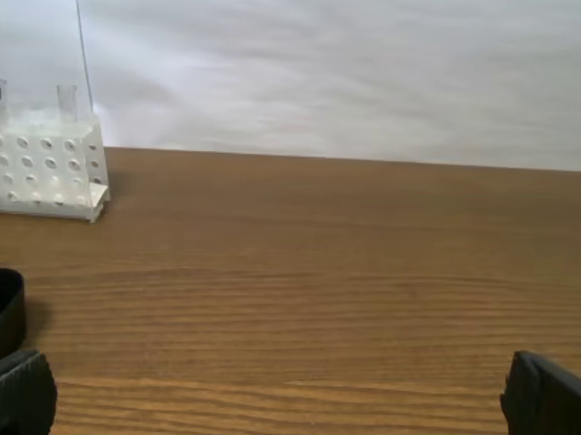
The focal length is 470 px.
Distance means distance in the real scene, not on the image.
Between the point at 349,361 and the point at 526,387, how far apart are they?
0.25m

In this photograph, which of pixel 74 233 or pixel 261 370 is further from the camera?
pixel 74 233

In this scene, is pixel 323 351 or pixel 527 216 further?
pixel 527 216

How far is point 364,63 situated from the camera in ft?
1.92

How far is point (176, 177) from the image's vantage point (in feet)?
1.82

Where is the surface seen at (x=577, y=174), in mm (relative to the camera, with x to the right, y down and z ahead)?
(408, -61, 671)

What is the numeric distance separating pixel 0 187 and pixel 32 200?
31mm

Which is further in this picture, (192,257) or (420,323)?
(192,257)

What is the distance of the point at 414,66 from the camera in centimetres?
59.0

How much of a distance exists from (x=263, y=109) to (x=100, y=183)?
0.756 feet

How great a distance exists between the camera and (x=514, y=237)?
50.4 centimetres

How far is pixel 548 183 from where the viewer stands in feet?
2.09

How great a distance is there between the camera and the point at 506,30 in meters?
0.57

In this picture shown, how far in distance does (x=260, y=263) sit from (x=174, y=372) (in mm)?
141

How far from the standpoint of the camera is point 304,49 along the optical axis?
57.2 cm

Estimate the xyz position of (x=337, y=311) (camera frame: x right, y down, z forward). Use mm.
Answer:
(38, 76, 374)

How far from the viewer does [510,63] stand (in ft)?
1.95
